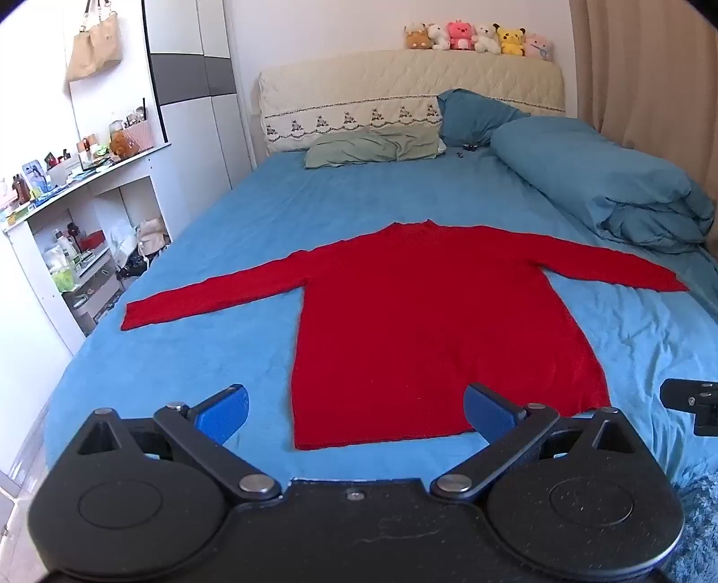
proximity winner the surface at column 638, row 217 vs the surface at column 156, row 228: the surface at column 638, row 217
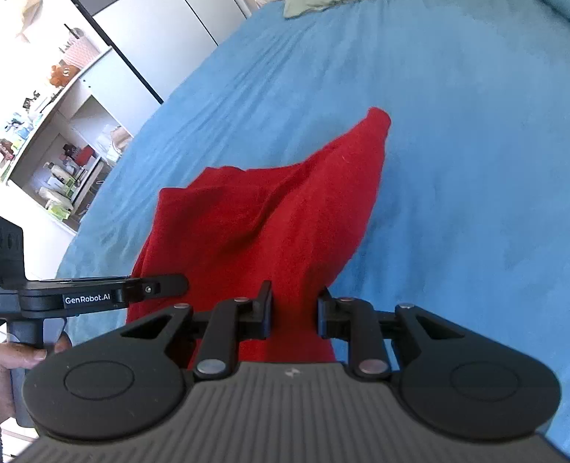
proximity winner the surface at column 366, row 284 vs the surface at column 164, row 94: the surface at column 366, row 284
